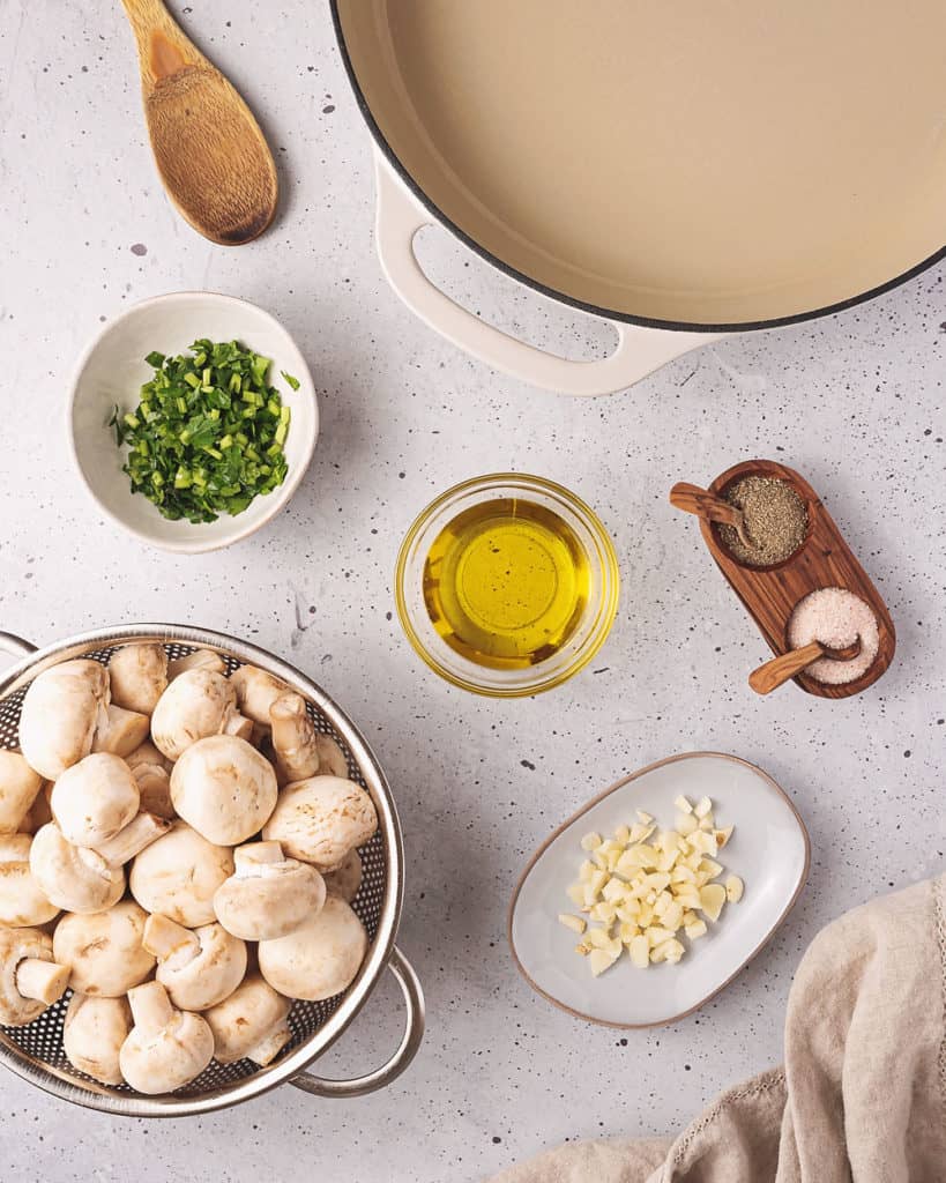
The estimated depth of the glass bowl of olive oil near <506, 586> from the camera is 72.5 centimetres.
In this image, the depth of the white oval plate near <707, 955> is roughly 71.6 centimetres.
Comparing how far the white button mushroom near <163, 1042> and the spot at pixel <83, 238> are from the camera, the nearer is the white button mushroom near <163, 1042>.
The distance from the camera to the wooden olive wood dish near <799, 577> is 69.8 centimetres.
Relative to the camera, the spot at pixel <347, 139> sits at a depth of 71.0 centimetres.
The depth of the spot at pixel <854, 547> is 71.4 centimetres.
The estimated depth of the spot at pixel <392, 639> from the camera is 71.7 centimetres.
